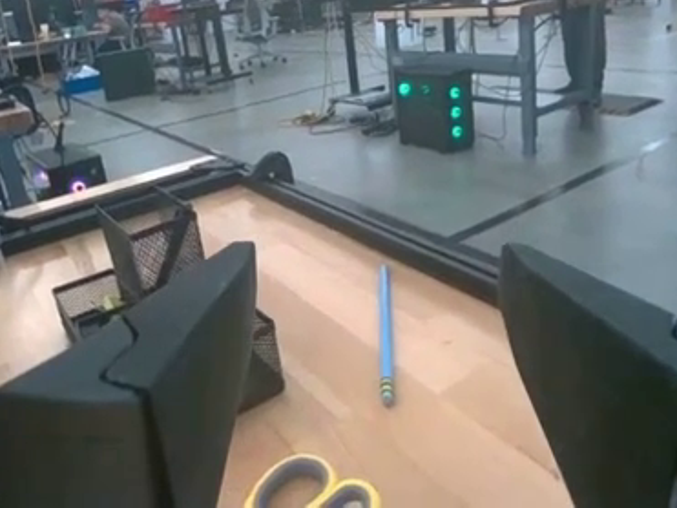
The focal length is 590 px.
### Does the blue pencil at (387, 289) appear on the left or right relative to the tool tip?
Right

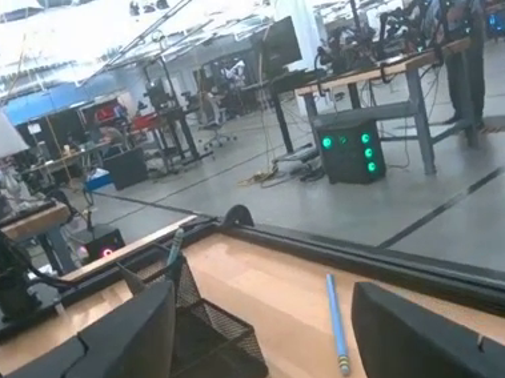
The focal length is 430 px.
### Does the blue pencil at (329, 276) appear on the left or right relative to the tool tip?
Right

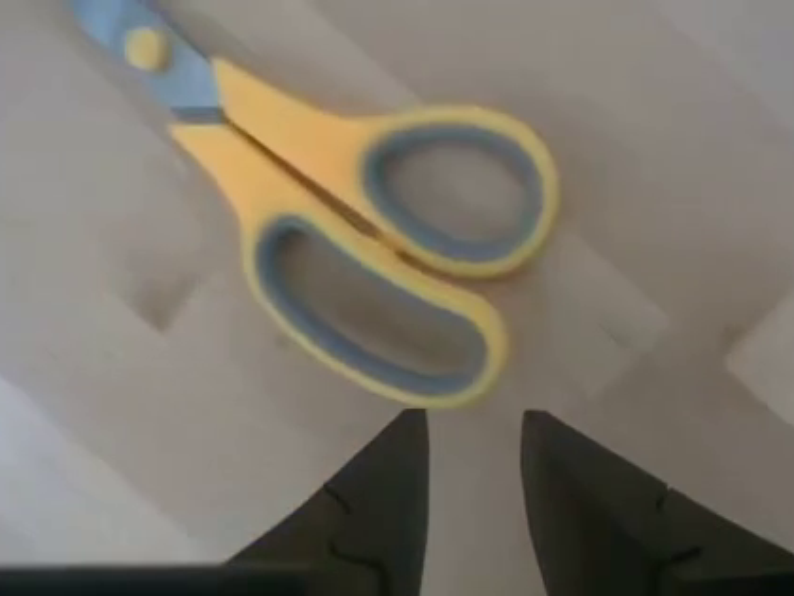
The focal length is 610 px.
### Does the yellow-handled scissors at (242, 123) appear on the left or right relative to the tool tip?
Left

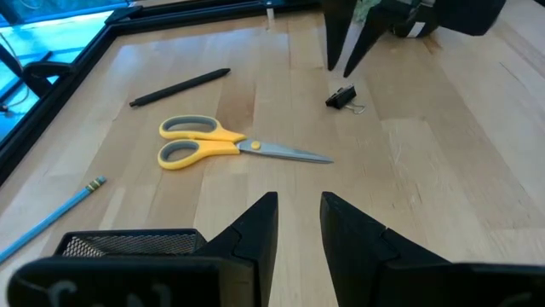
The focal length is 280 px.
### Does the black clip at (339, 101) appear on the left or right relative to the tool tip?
Right

